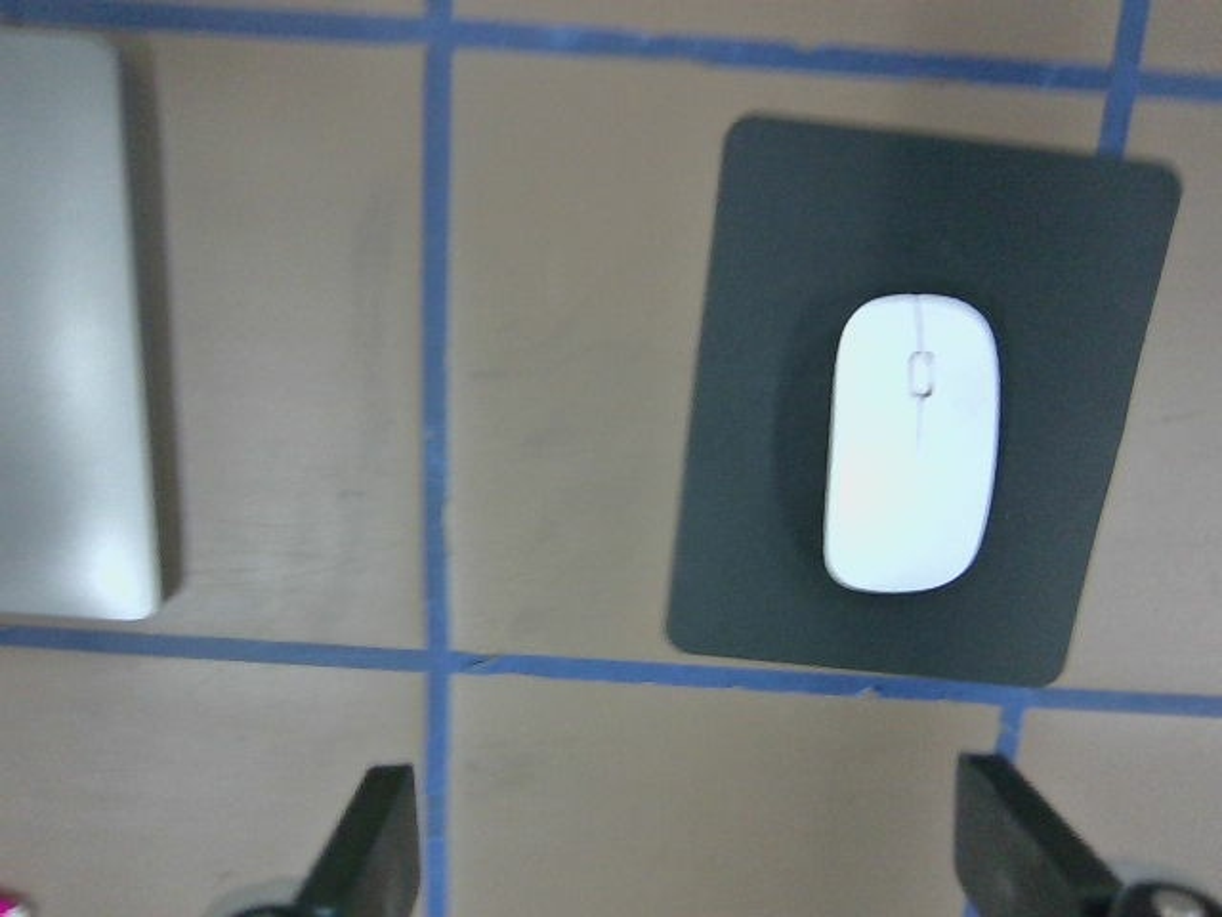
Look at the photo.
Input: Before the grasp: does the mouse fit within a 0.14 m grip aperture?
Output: yep
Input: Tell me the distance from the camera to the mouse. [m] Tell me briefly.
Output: Looks like 0.315 m.
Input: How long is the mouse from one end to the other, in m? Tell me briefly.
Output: Roughly 0.111 m.
